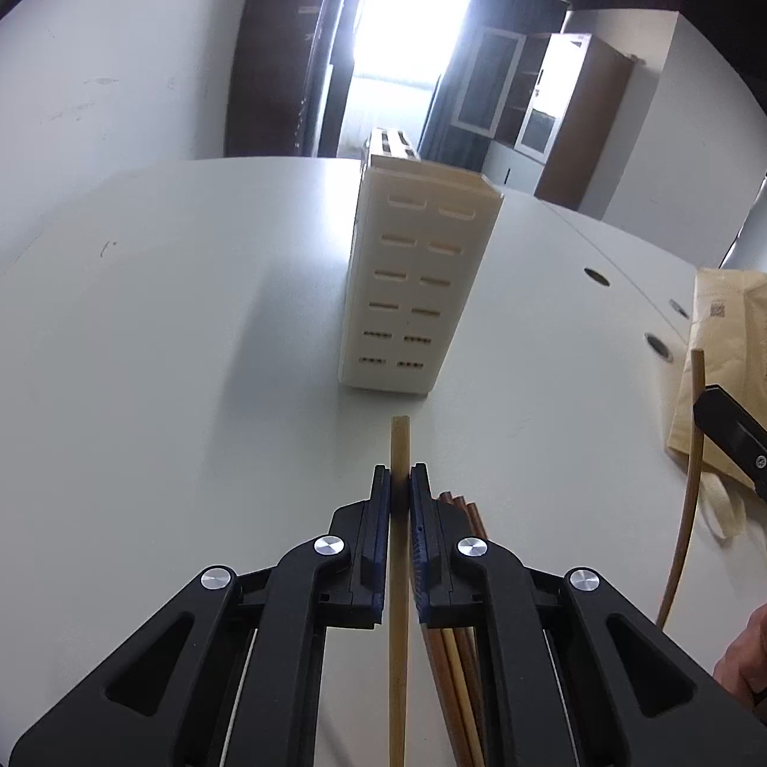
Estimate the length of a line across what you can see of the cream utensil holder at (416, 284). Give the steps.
True size ≈ 7.6 cm
Edge pixels: (350, 255), (477, 273)
Size in the image = √((477 - 350)² + (273 - 255)²) = 128 px
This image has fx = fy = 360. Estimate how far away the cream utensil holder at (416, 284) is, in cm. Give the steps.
Depth = focal length · true size / size in the image = 360 · 7.6 / 128 = 21.4 cm
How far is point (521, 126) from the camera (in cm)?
196.6
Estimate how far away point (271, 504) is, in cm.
18.7
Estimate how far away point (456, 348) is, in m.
0.316
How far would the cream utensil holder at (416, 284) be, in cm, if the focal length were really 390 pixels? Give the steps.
Depth = focal length · true size / size in the image = 390 · 7.6 / 128 = 23.2 cm
